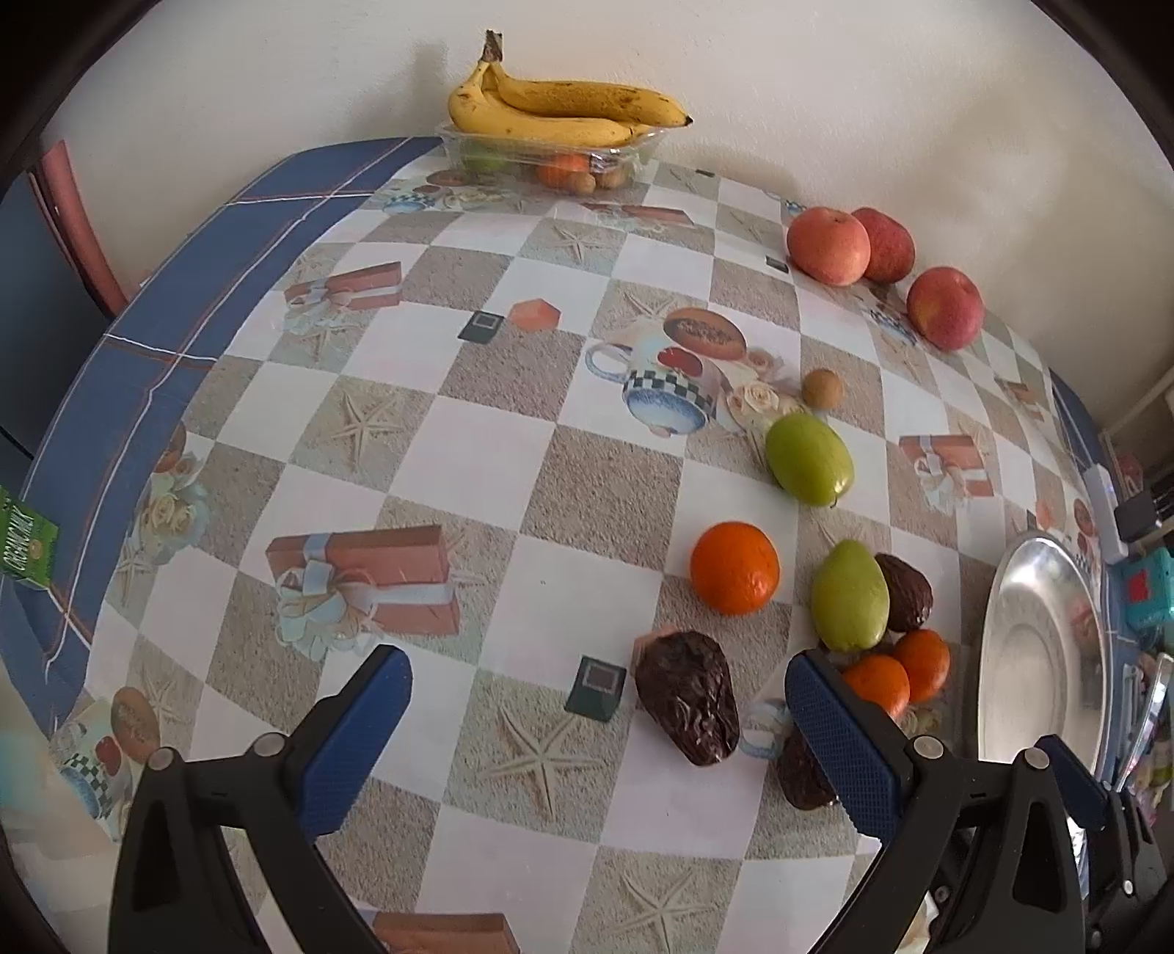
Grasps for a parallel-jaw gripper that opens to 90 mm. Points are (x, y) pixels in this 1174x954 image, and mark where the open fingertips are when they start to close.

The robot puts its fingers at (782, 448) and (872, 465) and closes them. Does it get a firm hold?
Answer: No

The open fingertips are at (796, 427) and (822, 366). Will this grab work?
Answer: Yes

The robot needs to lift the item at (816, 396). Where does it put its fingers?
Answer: [[770, 386], [855, 405]]

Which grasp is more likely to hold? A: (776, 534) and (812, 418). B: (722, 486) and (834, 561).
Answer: A

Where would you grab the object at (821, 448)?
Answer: [[743, 437], [849, 502]]

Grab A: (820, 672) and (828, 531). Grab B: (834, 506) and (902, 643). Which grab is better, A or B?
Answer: A

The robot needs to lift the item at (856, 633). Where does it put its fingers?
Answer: [[823, 523], [858, 677]]

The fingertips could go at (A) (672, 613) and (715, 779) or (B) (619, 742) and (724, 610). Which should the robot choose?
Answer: A

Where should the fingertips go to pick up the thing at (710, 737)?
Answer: [[617, 729], [745, 674]]

